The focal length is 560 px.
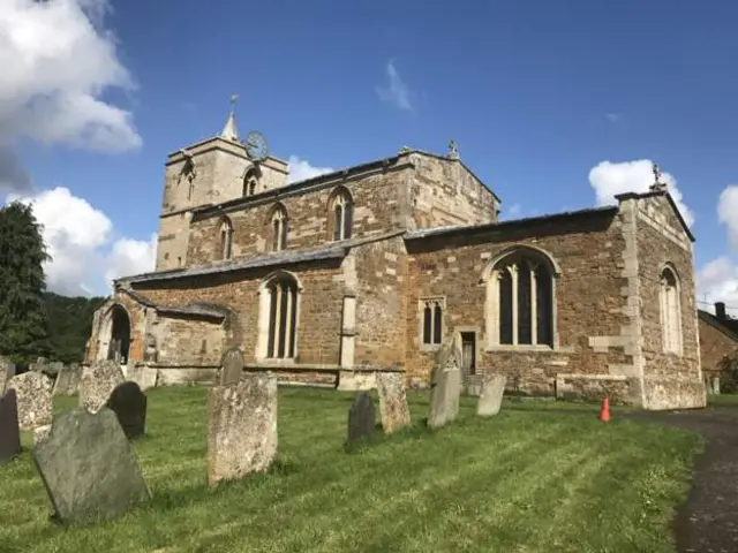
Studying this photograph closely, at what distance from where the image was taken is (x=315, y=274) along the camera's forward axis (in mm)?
20516

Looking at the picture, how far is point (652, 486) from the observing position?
6789 mm

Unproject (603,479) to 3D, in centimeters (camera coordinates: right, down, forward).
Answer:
(289, 251, 688)

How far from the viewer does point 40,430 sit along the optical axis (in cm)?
817

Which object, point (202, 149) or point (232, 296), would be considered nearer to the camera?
point (232, 296)

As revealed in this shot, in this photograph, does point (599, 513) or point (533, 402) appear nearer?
point (599, 513)

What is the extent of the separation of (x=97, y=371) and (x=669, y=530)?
359 inches

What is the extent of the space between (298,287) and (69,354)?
31.7 meters

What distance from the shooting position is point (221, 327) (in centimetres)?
2300

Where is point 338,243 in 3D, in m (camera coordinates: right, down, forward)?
(-1.34, -1.44, 24.53)

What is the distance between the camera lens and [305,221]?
26703mm

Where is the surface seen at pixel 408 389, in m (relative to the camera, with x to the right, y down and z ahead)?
(1.44, 4.10, 20.17)

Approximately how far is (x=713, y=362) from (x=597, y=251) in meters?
23.5

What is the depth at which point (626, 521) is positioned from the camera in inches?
209

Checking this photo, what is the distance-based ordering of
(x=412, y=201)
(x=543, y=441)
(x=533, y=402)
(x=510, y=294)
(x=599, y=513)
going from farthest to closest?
1. (x=412, y=201)
2. (x=510, y=294)
3. (x=533, y=402)
4. (x=543, y=441)
5. (x=599, y=513)

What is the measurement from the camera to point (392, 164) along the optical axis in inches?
931

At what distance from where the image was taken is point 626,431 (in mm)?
10422

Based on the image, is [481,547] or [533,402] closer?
[481,547]

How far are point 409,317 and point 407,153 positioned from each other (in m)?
6.95

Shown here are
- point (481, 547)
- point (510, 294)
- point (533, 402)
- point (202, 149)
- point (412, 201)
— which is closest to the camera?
point (481, 547)

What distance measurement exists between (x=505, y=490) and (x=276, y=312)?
16531 mm

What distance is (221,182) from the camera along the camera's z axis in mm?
34406

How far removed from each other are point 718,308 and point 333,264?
131 feet
